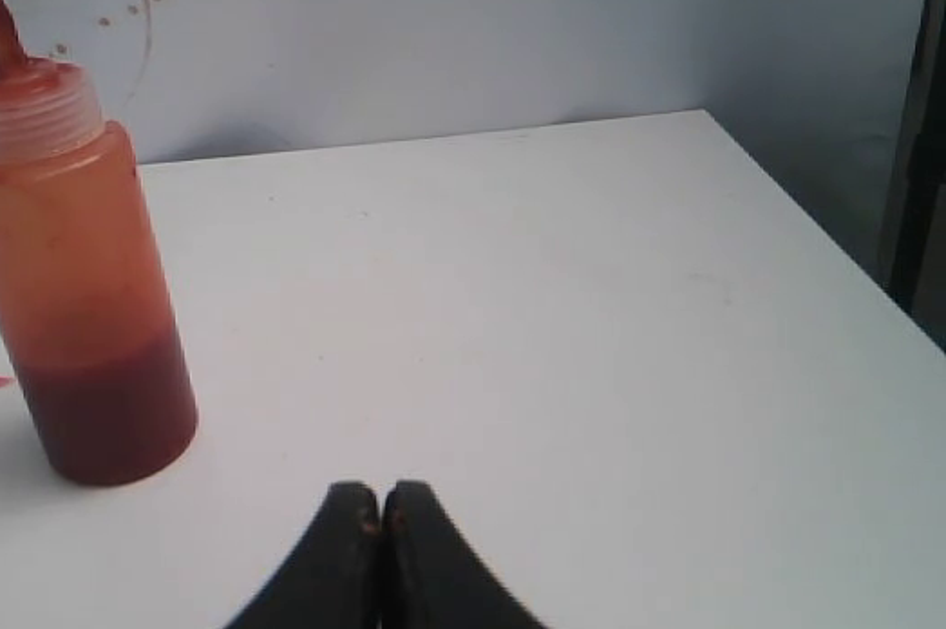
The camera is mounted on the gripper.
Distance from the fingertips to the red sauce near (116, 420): 28.2 centimetres.
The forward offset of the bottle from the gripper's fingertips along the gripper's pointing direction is 21.9 centimetres.
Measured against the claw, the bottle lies left.
